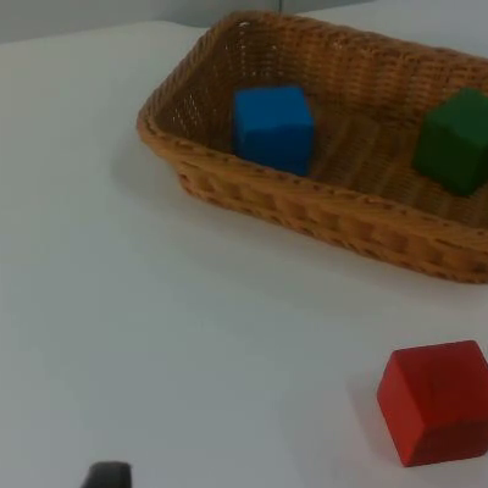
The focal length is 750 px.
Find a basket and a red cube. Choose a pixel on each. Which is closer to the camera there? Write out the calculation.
Basket: pixel (331, 220), depth ≈ 51.3 cm
Red cube: pixel (441, 403), depth ≈ 40.0 cm
Compare the depths: 40.0 < 51.3
Closer to the camera: red cube
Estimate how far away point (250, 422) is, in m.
0.450
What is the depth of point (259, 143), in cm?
54.0
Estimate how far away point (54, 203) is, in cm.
58.0
